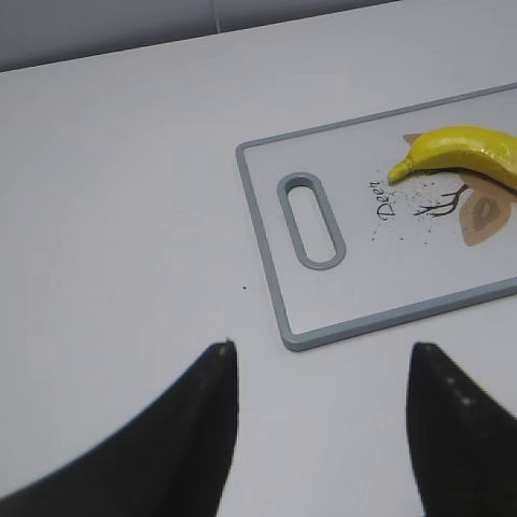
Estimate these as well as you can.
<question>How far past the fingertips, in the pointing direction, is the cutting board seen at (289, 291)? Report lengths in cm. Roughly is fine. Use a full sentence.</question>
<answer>The cutting board seen at (289, 291) lies ahead of the gripper tips, along the gripper axis, by 26 cm.</answer>
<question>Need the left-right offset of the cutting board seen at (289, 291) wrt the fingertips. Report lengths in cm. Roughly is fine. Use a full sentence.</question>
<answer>The horizontal offset in the image from the tool tip to the cutting board seen at (289, 291) is 2 cm to the left.</answer>
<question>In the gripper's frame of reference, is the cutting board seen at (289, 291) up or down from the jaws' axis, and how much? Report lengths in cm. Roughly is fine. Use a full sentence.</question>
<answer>The up/down offset of the cutting board seen at (289, 291) from the tool axis, in the end effector's frame, is 10 cm down.</answer>
